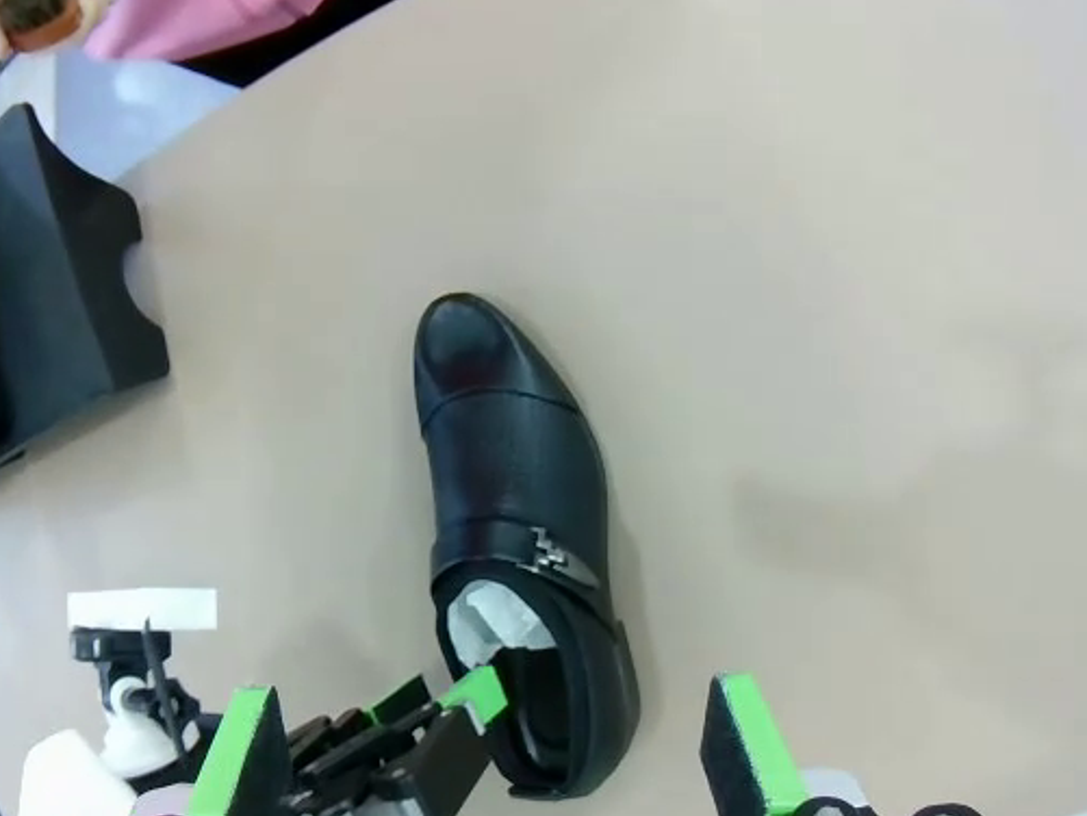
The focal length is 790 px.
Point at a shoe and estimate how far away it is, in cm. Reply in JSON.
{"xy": [519, 556], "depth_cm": 36.1}
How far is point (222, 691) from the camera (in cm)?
56.0
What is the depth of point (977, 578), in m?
0.345
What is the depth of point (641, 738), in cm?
42.6
